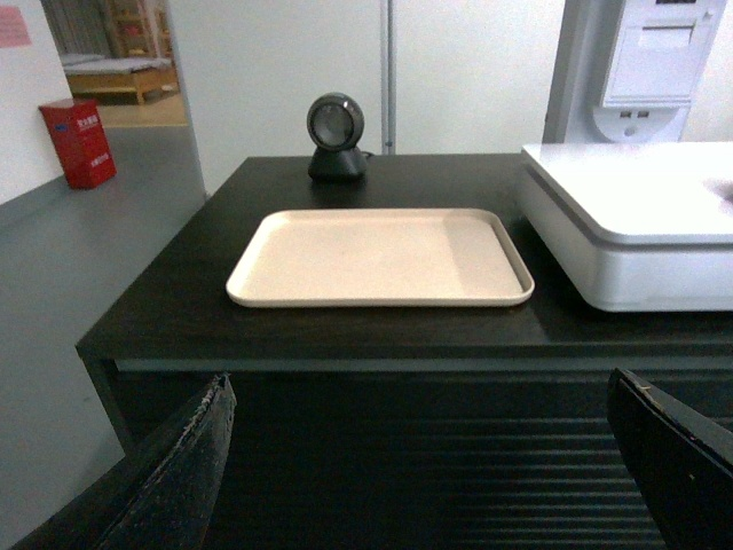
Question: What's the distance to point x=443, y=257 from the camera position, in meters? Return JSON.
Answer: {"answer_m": 0.524}

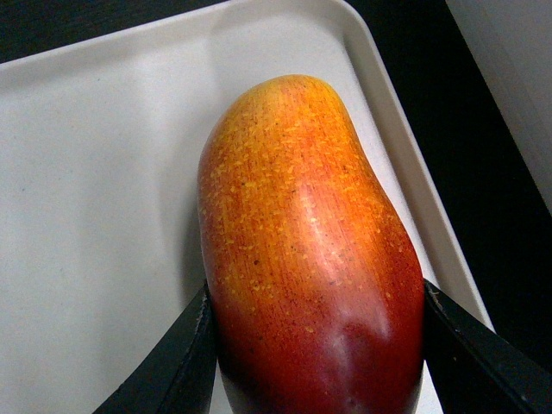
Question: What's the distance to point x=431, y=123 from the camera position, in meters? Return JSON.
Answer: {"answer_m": 0.154}

